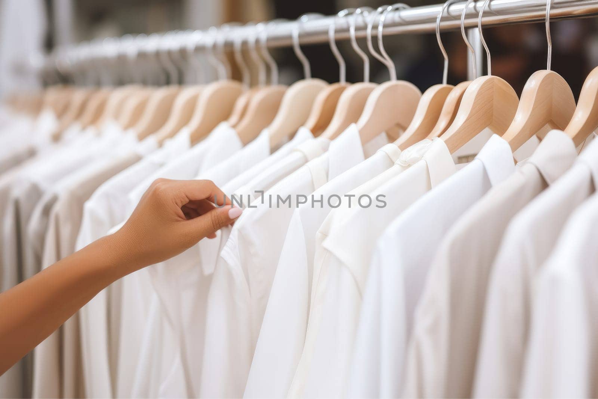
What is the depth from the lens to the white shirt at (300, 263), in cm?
58.7
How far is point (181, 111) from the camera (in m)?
1.06
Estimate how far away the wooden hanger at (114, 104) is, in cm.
129.8
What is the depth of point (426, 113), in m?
0.72
